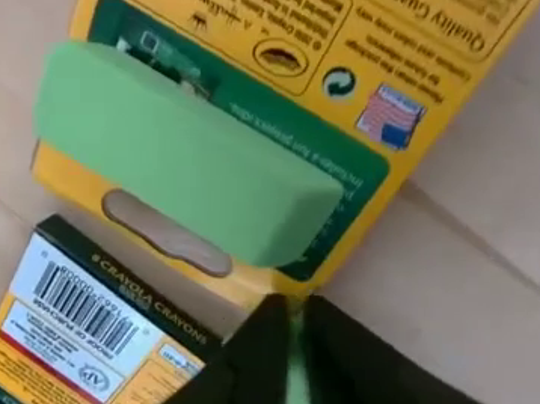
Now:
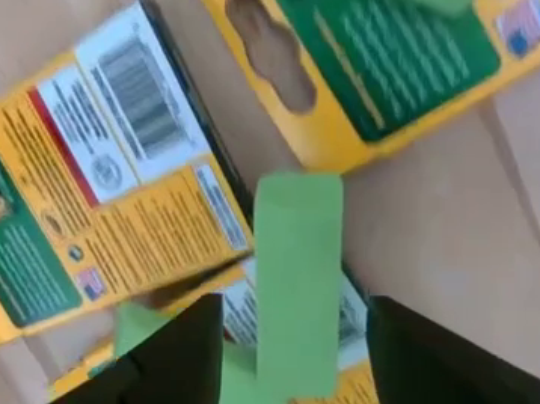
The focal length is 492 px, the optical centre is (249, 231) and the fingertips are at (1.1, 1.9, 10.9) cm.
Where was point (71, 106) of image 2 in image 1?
[35, 334]
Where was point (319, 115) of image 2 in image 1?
[241, 272]
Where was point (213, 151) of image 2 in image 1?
[165, 331]
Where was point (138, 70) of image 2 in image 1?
[69, 289]
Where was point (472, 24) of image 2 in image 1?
[333, 135]
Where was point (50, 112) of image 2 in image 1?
[23, 344]
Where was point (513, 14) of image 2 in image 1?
[371, 111]
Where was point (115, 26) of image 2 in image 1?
[29, 260]
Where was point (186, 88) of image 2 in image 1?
[115, 287]
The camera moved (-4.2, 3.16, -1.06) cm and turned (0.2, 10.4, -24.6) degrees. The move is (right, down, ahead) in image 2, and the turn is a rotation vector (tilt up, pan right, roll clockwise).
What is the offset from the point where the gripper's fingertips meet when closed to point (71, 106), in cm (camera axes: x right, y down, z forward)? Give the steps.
Match in image 1: (35, 334)
Lens distortion: small
Corrected for the turn = (35, 334) rotated by (-0.2, -10.4, 24.6) degrees = (-107, 217)
Shift in x = -107 - 71 = -178 px
Pixels from centre = -107 - 249 = -356 px
Depth = (focal length * move right - pixels from centre * move ahead) / shift = (492 * (-4.2) - (-356) * (-1.06)) / (-178) = (-2066.4 - 377.36) / (-178) = -2443.76 / (-178) = 13.7 cm
Right of the camera = (x - centre x) * depth / focal length = (71 - 249) * 13.7 / 492 = -5.0 cm
Down from the camera = (y - centre y) * depth / focal length = (106 - 231) * 13.7 / 492 = -3.5 cm
Offset = (right, down, depth) - fingertips = (-5.0, -3.5, 13.7) - (1.1, 1.9, 10.9) = (-6.1, -5.4, 2.8) cm
Between the fingers? no
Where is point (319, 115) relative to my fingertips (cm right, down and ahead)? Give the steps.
Match in image 1: (241, 272)
Lens distortion: small
Corrected for the turn = (241, 272) rotated by (-0.2, -10.4, 24.6) degrees = (136, 248)
Shift in x = 136 - 319 = -183 px
Pixels from centre = 136 - 249 = -113 px
Depth = (focal length * move right - pixels from centre * move ahead) / shift = (492 * (-4.2) - (-113) * (-1.06)) / (-183) = (-2066.4 - 119.78) / (-183) = -2186.18 / (-183) = 11.9 cm
Right of the camera = (x - centre x) * depth / focal length = (319 - 249) * 11.9 / 492 = 1.7 cm
Down from the camera = (y - centre y) * depth / focal length = (115 - 231) * 11.9 / 492 = -2.8 cm
Offset = (right, down, depth) - fingertips = (1.7, -2.8, 11.9) - (1.1, 1.9, 10.9) = (0.6, -4.7, 1.0) cm
Between the fingers? no
